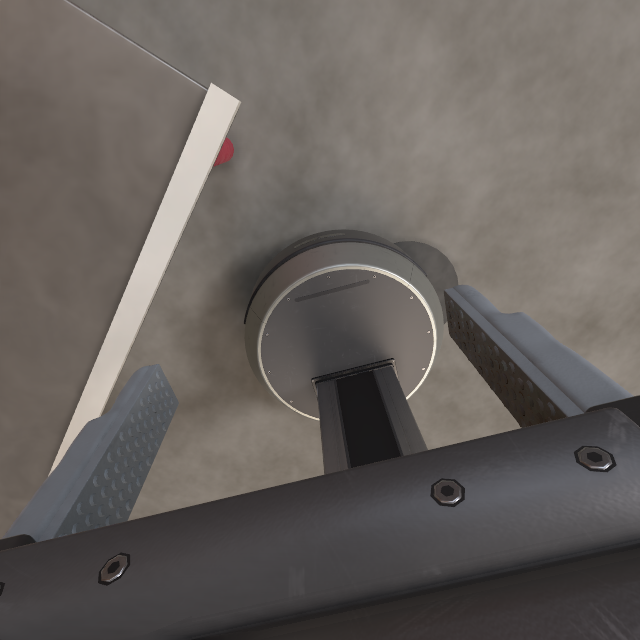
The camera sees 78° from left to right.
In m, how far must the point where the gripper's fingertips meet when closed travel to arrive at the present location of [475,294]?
0.065

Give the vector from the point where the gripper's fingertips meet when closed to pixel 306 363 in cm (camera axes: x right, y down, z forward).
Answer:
(-3.0, 10.5, 88.8)

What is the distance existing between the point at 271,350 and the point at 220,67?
0.713 meters

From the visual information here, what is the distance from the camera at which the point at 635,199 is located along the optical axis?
1164 millimetres

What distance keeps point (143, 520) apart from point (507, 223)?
1295mm

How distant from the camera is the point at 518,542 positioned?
4.7 cm

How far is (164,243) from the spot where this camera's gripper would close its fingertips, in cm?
24.1

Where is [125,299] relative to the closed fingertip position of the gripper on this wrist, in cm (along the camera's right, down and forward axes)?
(-17.3, -3.0, 20.7)

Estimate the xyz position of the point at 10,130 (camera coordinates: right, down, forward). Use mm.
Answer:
(-238, -146, 301)

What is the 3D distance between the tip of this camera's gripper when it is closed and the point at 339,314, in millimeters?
835

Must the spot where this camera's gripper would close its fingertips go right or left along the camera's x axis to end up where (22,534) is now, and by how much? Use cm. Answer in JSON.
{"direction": "left", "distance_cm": 5.7}

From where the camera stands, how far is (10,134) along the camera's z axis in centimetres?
30.2

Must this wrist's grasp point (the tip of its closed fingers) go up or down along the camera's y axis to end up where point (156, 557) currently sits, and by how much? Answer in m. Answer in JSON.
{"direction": "down", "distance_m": 0.024}

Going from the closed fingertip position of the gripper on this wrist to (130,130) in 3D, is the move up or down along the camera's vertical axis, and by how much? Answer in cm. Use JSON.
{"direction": "up", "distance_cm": 15.9}

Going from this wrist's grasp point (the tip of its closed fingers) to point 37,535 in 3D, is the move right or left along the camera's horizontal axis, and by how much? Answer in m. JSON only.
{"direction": "left", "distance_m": 0.056}

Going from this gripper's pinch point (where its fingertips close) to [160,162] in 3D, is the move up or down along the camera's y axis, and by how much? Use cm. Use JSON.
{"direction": "up", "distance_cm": 13.9}

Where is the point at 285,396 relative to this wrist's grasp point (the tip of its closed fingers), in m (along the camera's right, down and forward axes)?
(-0.090, 0.200, 0.929)

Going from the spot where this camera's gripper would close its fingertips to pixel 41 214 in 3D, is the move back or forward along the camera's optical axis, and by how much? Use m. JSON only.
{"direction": "forward", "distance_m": 0.176}

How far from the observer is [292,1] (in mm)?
917

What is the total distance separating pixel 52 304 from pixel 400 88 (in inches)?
38.52
